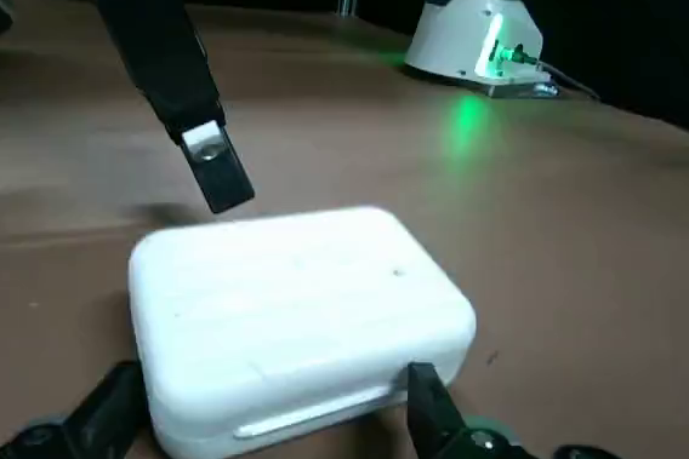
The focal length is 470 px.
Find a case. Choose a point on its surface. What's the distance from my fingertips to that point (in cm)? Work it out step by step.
Where the fingertips would meet: pixel (278, 371), depth ≈ 15.6 cm
Case: pixel (280, 327), depth ≈ 13.4 cm
Forward = object depth − fingertip depth = 13.4 − 15.6 = -2.2 cm
Right of the fingertips ≈ 0.2 cm
Down from the fingertips ≈ -2.0 cm
Distance = √(forward² + right² + down²) = √((-2.2)² + 0.2² + (-2.0)²) = 3.0 cm
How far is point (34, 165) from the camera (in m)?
0.291
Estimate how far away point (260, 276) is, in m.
0.148
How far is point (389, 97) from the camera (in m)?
0.542
